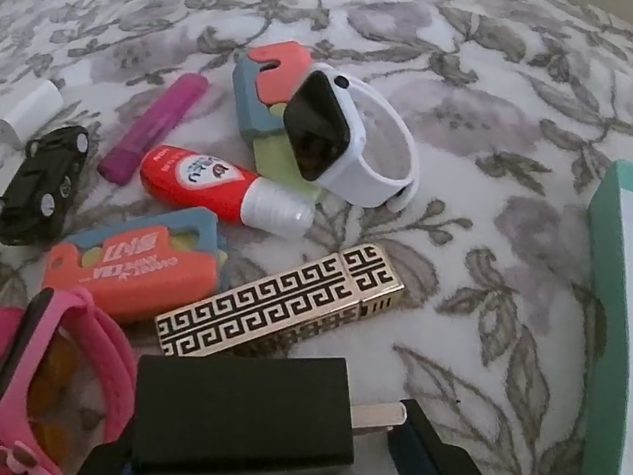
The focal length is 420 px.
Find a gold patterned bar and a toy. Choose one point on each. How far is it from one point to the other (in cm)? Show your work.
Gold patterned bar: pixel (265, 316), depth ~ 12.8 cm
Toy: pixel (30, 215), depth ~ 15.5 cm
Difference in the image plane ~ 10.9 cm
Depth difference = 15.5 - 12.8 = 2.7 cm
Distance = sqrt(difference in the image plane**2 + depth difference**2) = sqrt(10.9**2 + 2.7**2) = 11.2 cm
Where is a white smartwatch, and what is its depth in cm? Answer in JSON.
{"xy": [352, 144], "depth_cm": 12.9}
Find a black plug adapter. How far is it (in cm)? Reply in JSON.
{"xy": [216, 417], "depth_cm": 8.9}
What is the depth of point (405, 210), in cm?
15.8
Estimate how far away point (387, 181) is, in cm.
13.9
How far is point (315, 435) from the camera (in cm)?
8.8
